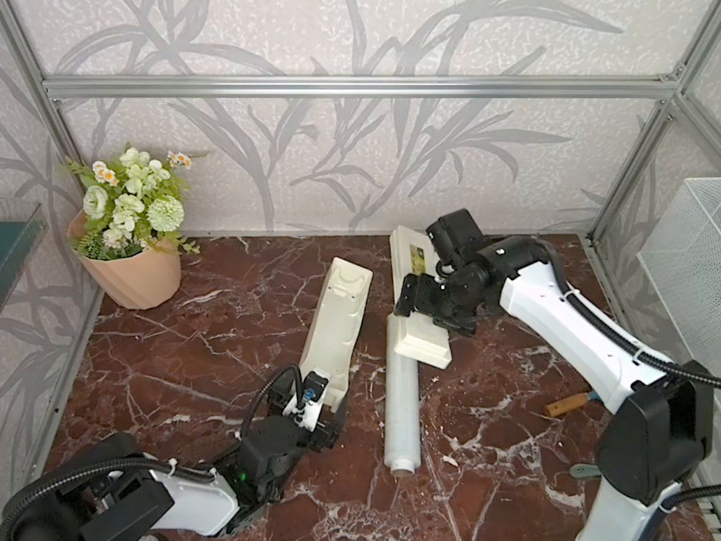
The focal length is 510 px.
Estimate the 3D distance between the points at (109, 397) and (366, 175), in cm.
70.2
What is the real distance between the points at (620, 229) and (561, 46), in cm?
47.6
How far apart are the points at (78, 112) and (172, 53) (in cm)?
24.4
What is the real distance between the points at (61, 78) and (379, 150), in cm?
63.7
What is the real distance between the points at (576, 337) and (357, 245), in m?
0.732
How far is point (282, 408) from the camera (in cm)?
76.3
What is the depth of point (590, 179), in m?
1.166
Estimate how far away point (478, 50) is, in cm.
93.9
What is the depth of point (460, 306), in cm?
72.0
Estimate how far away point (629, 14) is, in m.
0.889
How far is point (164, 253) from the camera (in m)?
0.974
